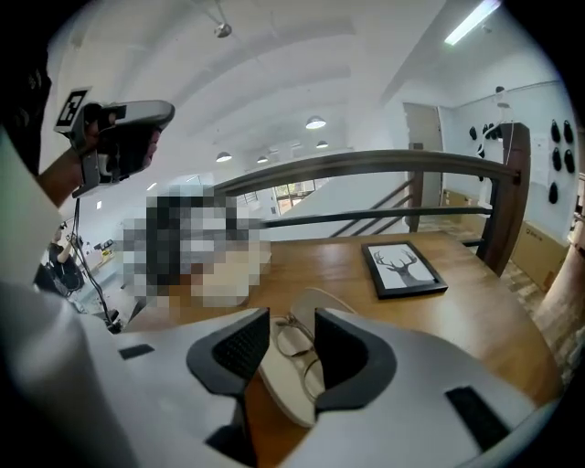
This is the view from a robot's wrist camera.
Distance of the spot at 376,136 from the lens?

2.47 metres.

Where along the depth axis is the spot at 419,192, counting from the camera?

It's 1.41 metres away.

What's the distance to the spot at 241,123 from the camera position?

Somewhere near 3.66 metres.

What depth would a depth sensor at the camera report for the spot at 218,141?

I'd estimate 4.24 metres.

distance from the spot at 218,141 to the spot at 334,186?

They're about 5.11 metres apart.

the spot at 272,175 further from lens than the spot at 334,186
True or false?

false

